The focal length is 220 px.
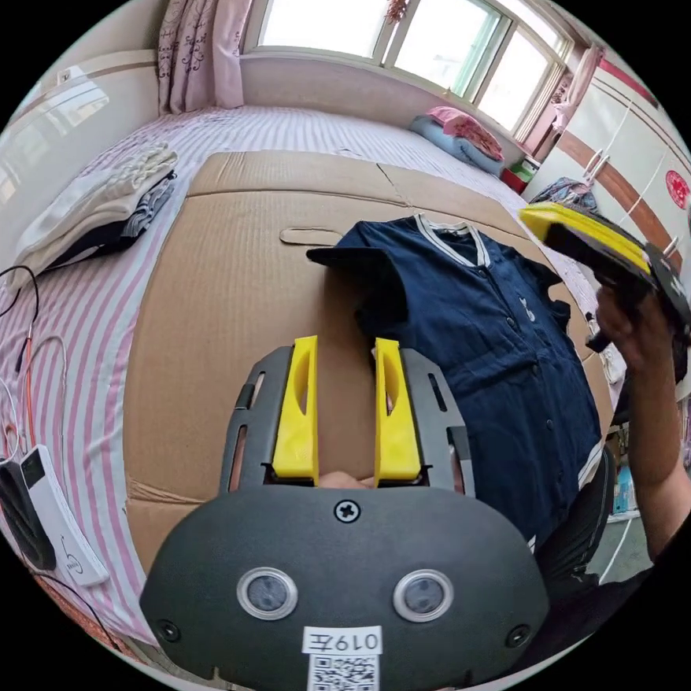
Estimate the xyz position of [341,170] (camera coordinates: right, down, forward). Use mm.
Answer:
(-8, -506, 521)

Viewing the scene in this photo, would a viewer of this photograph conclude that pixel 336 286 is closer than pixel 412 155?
Yes

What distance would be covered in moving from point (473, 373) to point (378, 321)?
0.546ft

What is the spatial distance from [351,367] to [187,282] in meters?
0.27

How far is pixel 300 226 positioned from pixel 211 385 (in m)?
0.31

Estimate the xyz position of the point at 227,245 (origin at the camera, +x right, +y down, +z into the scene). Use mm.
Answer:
(-196, -165, 312)

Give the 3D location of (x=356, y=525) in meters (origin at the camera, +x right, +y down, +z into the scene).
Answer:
(0.003, 0.044, 0.044)

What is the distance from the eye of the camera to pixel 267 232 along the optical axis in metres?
0.34

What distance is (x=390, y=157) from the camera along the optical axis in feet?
2.47

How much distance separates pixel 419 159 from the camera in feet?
2.83

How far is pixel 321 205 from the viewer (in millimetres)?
415

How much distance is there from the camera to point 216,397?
21.6 centimetres

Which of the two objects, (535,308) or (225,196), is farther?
(535,308)

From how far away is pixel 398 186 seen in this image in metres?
0.55

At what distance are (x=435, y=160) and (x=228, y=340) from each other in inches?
55.71

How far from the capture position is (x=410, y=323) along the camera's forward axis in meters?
0.31

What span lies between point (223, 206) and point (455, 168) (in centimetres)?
137.2

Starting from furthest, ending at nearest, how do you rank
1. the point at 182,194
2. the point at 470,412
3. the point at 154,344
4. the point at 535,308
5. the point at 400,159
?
1. the point at 400,159
2. the point at 535,308
3. the point at 182,194
4. the point at 470,412
5. the point at 154,344

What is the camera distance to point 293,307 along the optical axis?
29.1 centimetres

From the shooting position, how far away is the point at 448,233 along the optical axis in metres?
0.47

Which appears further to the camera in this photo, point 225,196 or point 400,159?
point 400,159

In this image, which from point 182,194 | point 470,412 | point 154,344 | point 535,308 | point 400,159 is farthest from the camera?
point 400,159

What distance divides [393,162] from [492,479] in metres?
1.07
